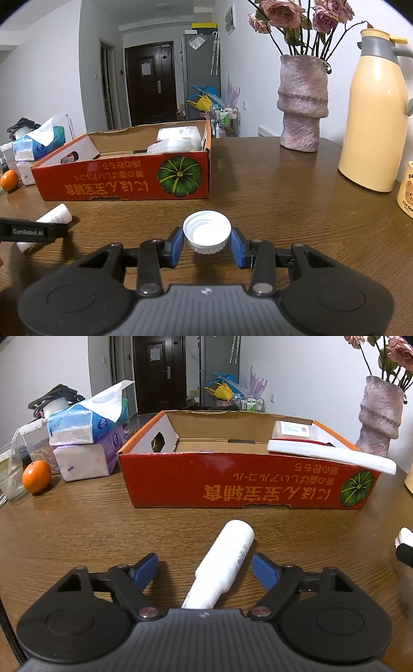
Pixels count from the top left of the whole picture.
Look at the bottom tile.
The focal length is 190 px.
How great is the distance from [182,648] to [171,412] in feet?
1.288

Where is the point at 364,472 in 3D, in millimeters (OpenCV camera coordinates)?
(197, -45, 177)

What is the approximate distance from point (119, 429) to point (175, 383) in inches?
170.07

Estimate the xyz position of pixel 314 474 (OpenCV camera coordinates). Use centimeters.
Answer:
(11.9, -3.7, 18.6)

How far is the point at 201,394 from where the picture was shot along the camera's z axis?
252.6 cm

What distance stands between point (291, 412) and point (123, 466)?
145.7cm

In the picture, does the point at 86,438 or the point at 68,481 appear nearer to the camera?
the point at 86,438

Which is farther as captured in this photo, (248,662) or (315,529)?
(315,529)

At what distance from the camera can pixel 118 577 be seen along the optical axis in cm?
8.5

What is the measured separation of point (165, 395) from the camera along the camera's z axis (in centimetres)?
383.4

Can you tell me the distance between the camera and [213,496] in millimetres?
210

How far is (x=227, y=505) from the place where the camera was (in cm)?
21.8

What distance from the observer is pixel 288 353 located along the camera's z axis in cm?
103.9

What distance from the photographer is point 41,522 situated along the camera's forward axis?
0.664 feet

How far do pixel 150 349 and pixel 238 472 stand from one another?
15.323 feet

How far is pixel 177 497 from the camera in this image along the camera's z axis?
21.1cm
